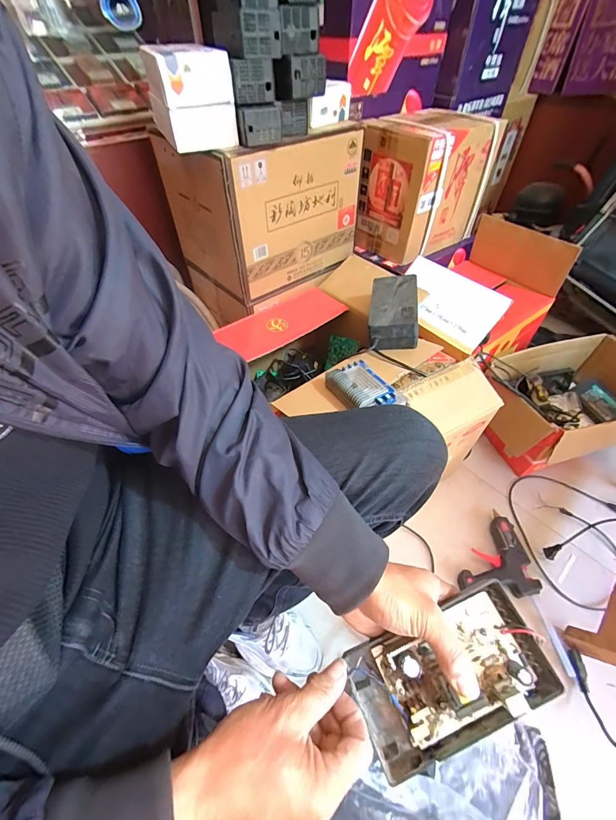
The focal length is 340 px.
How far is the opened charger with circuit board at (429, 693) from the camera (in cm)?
30.9
